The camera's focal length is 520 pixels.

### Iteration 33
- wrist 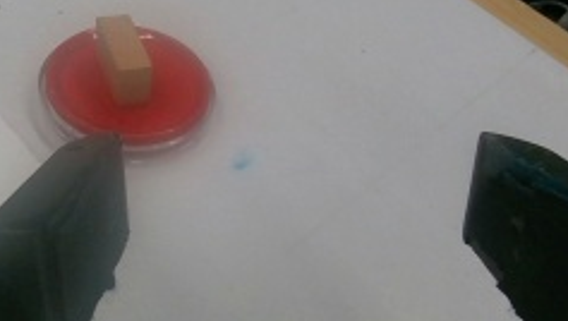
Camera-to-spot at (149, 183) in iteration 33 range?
About 0.224 m

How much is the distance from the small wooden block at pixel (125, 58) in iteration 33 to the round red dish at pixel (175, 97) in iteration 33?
About 0.033 m


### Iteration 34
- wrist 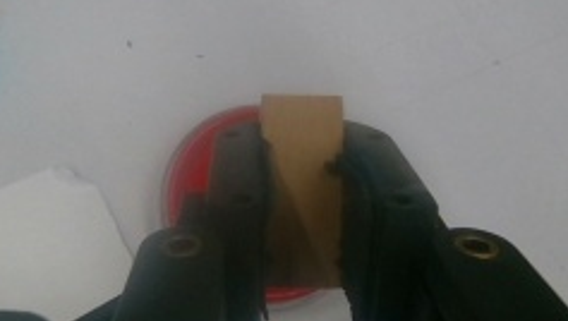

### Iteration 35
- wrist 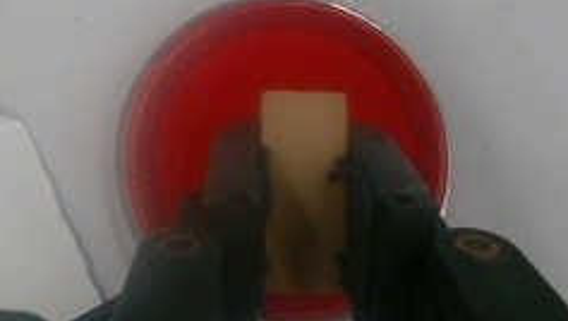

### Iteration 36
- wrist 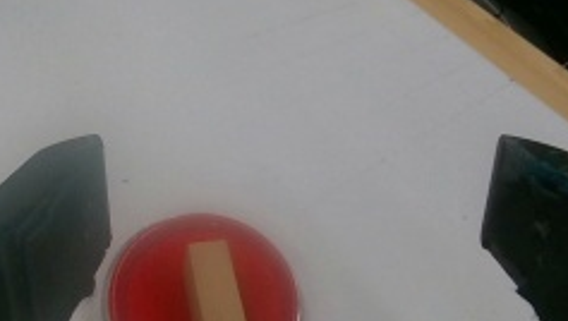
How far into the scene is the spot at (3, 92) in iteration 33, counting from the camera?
About 0.231 m

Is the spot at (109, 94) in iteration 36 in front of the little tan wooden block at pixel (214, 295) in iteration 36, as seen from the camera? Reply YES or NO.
NO

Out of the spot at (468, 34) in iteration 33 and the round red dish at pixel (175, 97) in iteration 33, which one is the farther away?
The spot at (468, 34) in iteration 33

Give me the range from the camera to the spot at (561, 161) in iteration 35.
About 0.149 m

